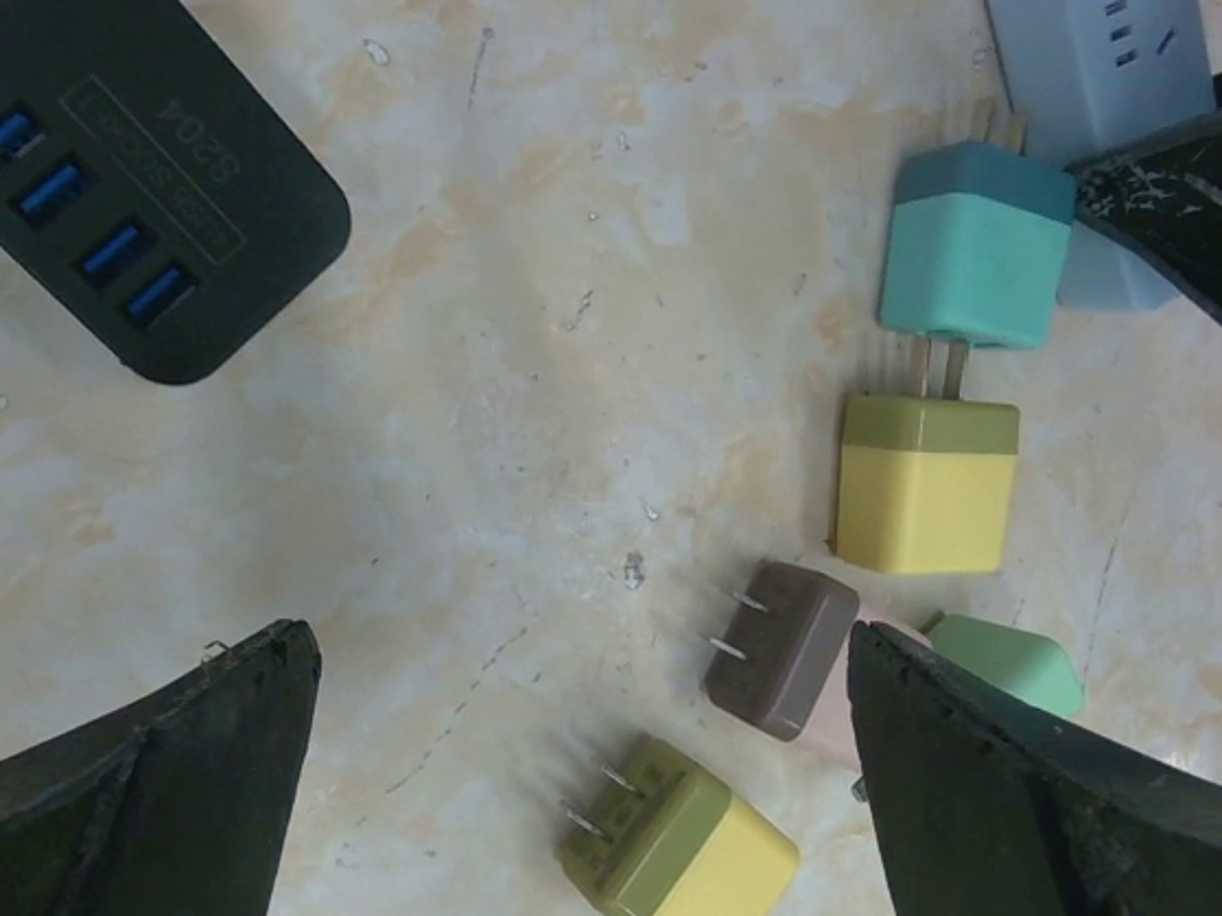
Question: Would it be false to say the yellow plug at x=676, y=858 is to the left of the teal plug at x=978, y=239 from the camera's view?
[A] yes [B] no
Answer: B

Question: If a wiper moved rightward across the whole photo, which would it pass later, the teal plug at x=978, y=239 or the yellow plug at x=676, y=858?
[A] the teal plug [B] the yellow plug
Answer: A

